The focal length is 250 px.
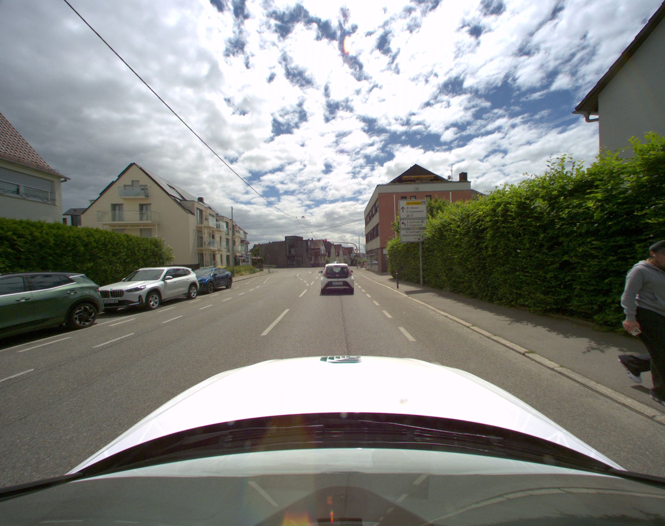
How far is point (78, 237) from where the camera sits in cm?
1053

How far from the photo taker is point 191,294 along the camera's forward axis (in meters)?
12.2

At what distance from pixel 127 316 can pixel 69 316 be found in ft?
6.47

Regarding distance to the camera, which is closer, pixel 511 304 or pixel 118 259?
pixel 511 304

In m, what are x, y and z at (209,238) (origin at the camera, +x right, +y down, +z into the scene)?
(-17.68, -3.17, 34.58)

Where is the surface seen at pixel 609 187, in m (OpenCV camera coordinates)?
(4.83, -1.30, 4.41)

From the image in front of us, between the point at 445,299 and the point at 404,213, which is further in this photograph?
the point at 404,213

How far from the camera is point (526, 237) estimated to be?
601 centimetres

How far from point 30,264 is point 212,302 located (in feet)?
20.1

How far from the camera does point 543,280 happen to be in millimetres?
5862

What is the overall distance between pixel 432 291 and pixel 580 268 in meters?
6.66

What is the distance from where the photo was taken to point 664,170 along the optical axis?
3.62m

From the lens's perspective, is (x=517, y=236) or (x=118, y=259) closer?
(x=517, y=236)

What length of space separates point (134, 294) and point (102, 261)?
4.70 m

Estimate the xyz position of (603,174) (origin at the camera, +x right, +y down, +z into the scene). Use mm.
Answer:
(4702, -1517, 4390)

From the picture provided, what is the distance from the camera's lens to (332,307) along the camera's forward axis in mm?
8408

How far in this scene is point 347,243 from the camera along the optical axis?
167ft

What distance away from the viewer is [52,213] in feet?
50.1

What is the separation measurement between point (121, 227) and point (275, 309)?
29.3 meters

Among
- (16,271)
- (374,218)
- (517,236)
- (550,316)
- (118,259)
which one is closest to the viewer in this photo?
(550,316)

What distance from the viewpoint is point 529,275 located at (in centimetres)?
633

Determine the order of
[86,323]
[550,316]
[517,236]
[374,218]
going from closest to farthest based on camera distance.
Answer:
1. [550,316]
2. [517,236]
3. [86,323]
4. [374,218]

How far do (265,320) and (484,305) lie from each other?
6.38 meters
